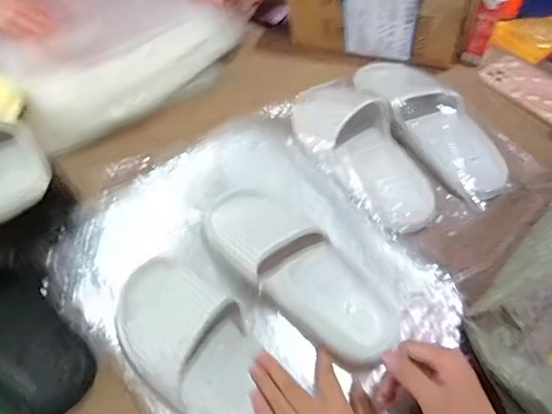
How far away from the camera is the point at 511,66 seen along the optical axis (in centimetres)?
69.0

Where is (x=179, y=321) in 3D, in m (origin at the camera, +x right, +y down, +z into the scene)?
(-0.100, 0.116, 0.524)

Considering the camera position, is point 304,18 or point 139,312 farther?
point 304,18

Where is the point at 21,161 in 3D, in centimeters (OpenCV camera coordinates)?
(-32.2, -6.3, 60.8)

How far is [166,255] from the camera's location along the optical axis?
581 millimetres

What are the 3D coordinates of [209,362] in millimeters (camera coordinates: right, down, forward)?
(-66, 153, 505)

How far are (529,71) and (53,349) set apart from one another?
754 mm

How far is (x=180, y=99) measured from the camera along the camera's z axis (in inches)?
29.32

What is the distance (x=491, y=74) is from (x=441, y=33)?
0.104 m

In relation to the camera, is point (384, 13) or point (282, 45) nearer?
point (384, 13)

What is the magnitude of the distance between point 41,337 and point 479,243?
0.514 m

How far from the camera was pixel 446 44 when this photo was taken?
2.252 ft

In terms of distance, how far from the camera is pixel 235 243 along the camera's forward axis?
58.9 centimetres

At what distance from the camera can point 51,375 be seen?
537mm

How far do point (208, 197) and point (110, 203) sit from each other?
124mm

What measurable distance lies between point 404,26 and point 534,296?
413 millimetres

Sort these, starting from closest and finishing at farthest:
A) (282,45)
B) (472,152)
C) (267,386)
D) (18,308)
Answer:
(267,386)
(18,308)
(472,152)
(282,45)

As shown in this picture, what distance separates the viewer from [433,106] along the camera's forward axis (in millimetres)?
616

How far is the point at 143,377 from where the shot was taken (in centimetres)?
51.5

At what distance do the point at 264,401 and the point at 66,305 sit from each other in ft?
0.808

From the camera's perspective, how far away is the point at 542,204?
1.812ft

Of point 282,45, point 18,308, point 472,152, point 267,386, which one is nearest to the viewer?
point 267,386

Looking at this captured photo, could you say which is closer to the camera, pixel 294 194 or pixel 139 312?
pixel 139 312
